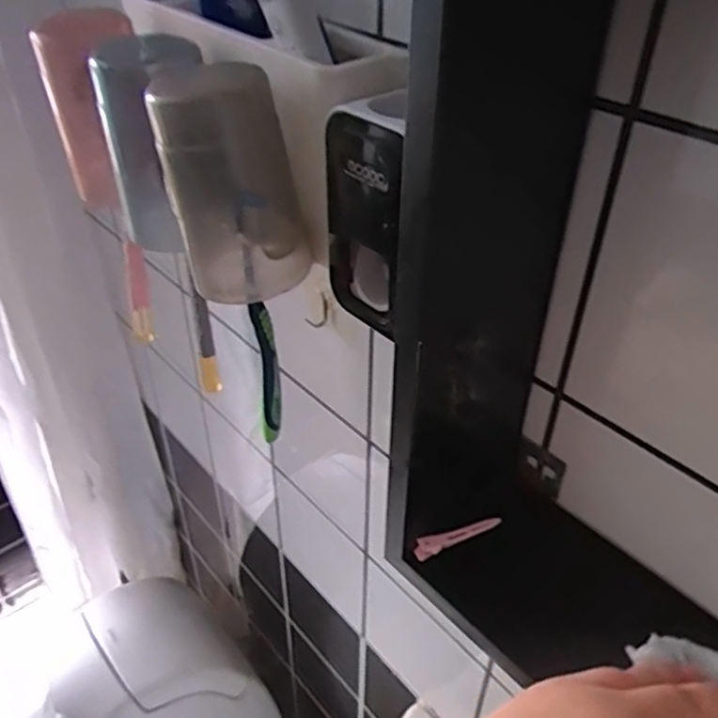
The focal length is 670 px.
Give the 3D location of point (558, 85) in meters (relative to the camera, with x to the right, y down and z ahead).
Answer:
(0.072, -0.098, 0.243)

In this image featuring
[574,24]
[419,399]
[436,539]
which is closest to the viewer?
[574,24]

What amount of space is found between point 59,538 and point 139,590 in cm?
25.3

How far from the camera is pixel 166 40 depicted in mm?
364

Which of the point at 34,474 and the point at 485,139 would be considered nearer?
the point at 485,139

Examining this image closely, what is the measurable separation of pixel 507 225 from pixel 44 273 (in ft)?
2.567

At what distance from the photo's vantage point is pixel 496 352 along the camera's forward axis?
0.319 metres

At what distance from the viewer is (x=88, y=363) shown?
0.981m

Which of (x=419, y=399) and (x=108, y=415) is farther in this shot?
(x=108, y=415)

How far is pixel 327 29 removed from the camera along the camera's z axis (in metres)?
0.334

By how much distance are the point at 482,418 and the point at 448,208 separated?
0.449 feet

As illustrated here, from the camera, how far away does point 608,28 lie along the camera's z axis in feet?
0.843

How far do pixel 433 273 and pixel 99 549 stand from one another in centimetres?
114.3

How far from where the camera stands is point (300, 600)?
897mm

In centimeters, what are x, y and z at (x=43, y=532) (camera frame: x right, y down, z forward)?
(-49.8, 27.4, 106.3)

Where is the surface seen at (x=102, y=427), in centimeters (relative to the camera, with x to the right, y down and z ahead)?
(-39.7, 10.6, 104.3)

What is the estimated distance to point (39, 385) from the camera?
3.228 ft

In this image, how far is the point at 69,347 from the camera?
38.09 inches

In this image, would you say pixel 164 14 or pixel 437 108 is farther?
pixel 164 14

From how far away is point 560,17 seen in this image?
222mm

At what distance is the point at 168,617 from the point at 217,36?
0.772 meters

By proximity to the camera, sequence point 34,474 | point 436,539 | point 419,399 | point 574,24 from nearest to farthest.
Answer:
1. point 574,24
2. point 419,399
3. point 436,539
4. point 34,474

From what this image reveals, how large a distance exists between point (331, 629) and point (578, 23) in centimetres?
84.2
